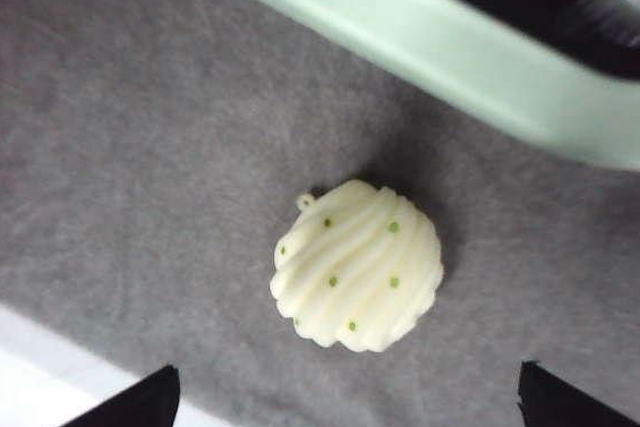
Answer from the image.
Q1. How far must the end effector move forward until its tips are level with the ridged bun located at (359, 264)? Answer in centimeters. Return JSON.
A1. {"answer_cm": 4.0}

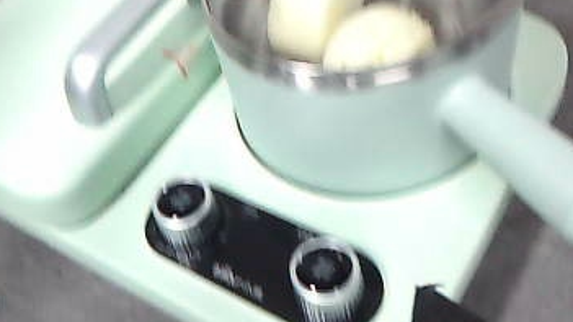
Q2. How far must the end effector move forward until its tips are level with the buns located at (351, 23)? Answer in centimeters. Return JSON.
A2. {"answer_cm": 26.6}

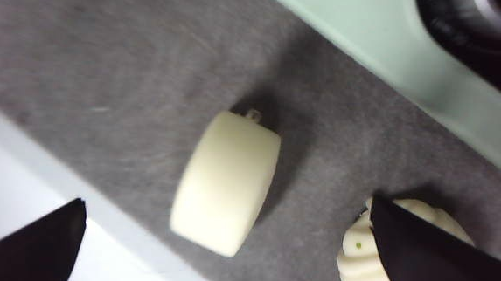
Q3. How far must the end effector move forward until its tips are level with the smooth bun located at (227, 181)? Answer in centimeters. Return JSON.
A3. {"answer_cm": 3.7}

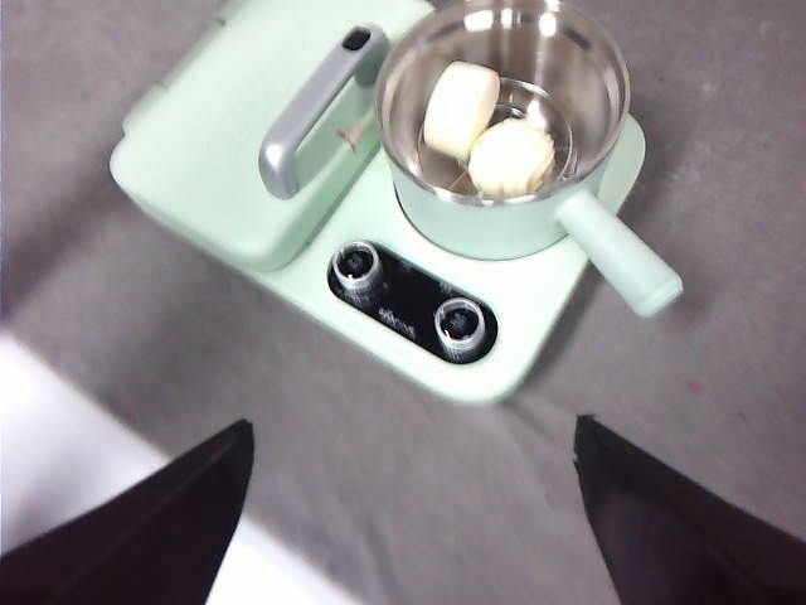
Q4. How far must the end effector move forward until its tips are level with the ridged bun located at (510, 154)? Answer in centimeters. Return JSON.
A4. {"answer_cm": 26.4}

